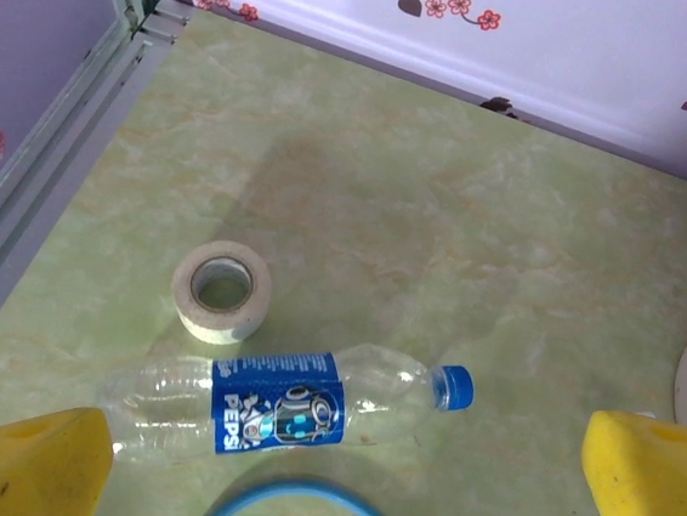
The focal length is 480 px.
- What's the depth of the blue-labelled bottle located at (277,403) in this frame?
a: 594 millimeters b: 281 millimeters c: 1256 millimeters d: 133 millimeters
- b
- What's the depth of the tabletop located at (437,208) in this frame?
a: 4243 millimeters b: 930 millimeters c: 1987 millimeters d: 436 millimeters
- d
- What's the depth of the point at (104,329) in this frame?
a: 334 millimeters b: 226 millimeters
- a
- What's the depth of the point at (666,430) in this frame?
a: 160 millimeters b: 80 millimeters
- b
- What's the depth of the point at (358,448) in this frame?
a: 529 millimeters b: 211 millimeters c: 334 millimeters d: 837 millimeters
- c
